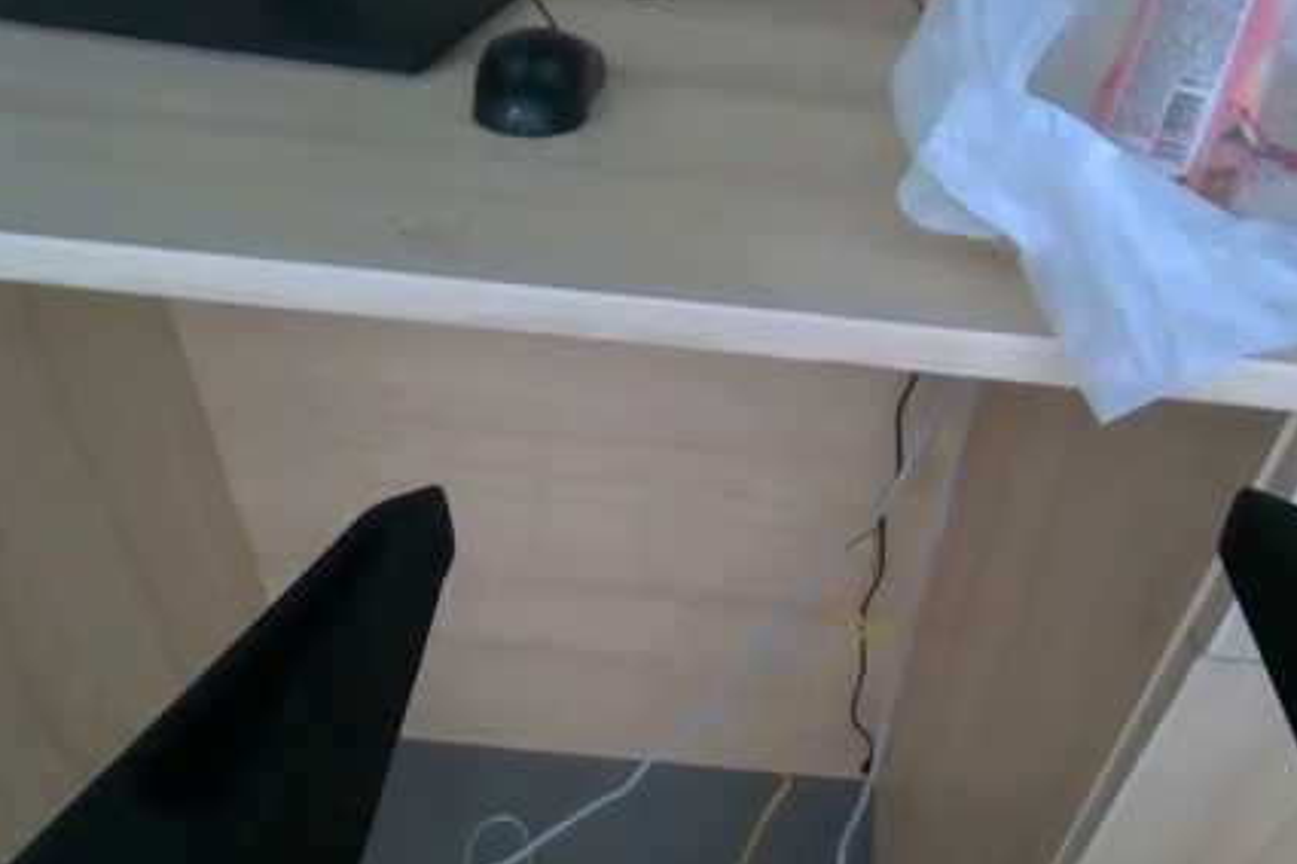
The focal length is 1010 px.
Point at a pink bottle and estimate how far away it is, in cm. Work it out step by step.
Position in the image: (1182, 96)
Opposite edges: (1116, 61), (1261, 99)
Span in pixels = √((1261 − 1116)² + (99 − 61)²) = 150 px
Physical span ≈ 5.4 cm
Distance = focal length × physical span ÷ span in pixels = 1010 × 5.4 ÷ 150 = 36.4 cm
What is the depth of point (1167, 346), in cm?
29.4
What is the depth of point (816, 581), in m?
1.048
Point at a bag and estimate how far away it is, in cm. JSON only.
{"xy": [1182, 285], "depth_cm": 28.9}
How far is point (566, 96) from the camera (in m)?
0.428
